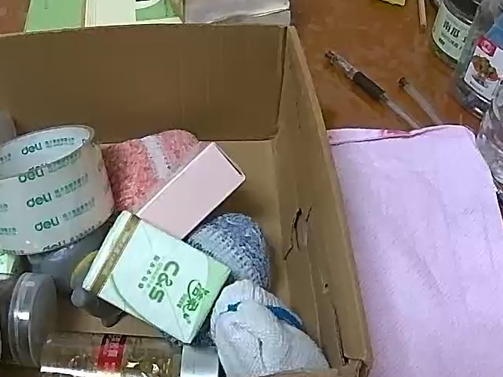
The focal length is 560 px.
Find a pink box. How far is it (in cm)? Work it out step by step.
Position in the image: (208, 176)
Edges: (172, 175), (209, 213)
Span in pixels = sqrt((209 - 172)^2 + (213 - 175)^2) = 53 px
True span: about 2.9 cm
Distance from the camera = focal length * true span / span in pixels = 560 * 2.9 / 53 = 30.6 cm
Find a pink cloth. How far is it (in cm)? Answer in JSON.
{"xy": [434, 268], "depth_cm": 34.8}
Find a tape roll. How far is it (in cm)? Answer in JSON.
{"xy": [41, 190], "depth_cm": 29.0}
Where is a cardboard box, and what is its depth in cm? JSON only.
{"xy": [233, 84], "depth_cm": 35.5}
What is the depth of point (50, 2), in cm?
47.6
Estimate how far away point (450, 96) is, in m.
0.44
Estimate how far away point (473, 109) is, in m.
0.42
